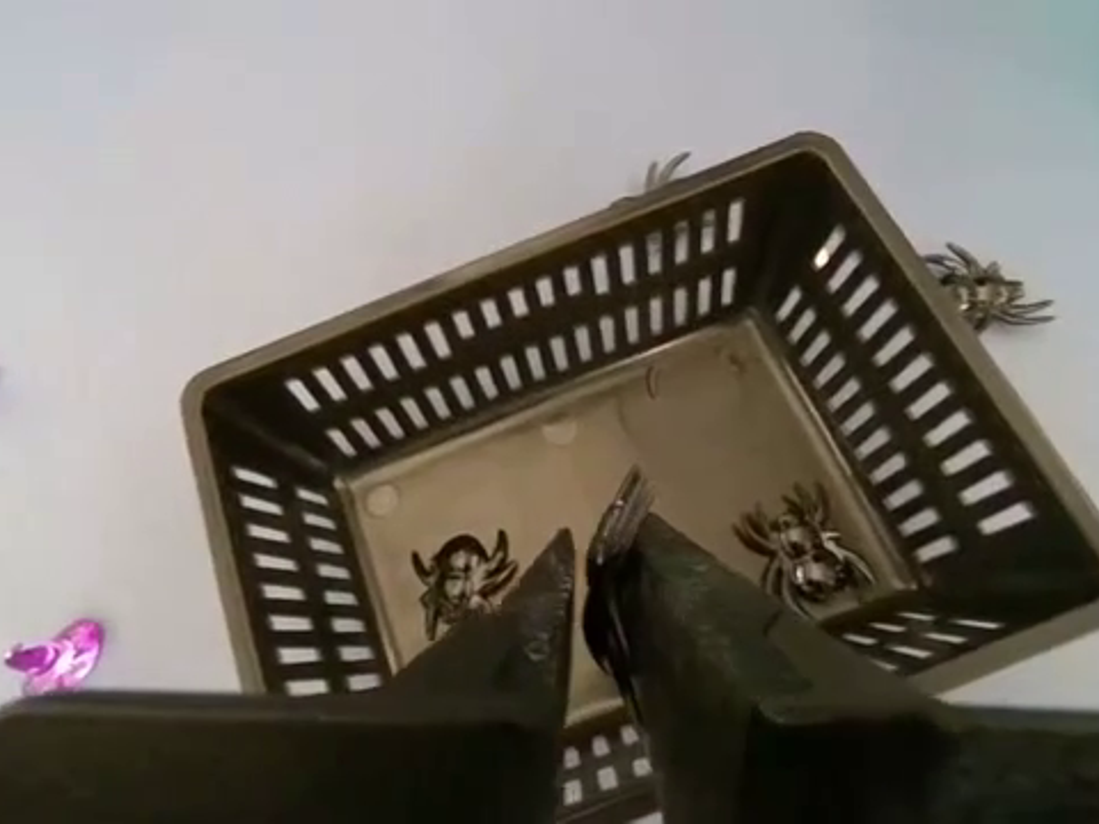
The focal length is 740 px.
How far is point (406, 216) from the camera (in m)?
0.235
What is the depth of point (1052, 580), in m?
0.134
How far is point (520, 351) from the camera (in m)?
0.186
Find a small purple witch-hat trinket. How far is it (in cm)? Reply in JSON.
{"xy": [56, 662], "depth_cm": 19.5}
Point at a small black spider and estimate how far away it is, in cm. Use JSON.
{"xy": [813, 571], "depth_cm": 17.8}
